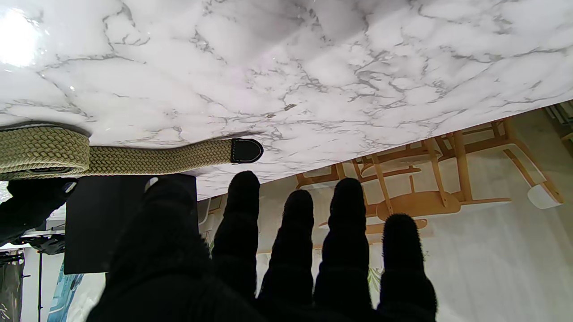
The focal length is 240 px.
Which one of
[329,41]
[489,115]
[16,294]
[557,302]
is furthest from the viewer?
[16,294]

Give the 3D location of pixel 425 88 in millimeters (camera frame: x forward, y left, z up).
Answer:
(242, -143, 82)

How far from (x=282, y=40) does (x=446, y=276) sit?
0.60 m

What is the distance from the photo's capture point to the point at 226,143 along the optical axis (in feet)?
1.01

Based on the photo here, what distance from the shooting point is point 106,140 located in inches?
10.45

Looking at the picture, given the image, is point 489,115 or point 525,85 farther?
point 489,115

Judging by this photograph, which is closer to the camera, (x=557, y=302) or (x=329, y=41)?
(x=329, y=41)

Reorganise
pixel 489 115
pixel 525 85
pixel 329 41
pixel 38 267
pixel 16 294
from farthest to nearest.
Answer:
pixel 38 267
pixel 16 294
pixel 489 115
pixel 525 85
pixel 329 41

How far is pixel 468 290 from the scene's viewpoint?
1.638ft

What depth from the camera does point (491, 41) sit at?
182mm

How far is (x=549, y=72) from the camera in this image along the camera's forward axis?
0.24m

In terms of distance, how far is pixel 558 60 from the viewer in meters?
0.22

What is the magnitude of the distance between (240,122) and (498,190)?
1.921 feet

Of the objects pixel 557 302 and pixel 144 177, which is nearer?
pixel 144 177

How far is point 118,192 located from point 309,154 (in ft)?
0.96

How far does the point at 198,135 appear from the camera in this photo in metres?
0.28

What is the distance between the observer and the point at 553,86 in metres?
0.27

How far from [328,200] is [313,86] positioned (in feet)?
1.68

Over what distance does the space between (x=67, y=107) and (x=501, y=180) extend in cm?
73.8

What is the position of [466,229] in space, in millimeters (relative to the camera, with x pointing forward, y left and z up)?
(530, -405, -127)

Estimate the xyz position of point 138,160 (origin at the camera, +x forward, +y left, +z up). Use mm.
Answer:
(298, 174, 13)

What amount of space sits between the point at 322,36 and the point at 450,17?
0.08 meters

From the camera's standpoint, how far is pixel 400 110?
28.7cm
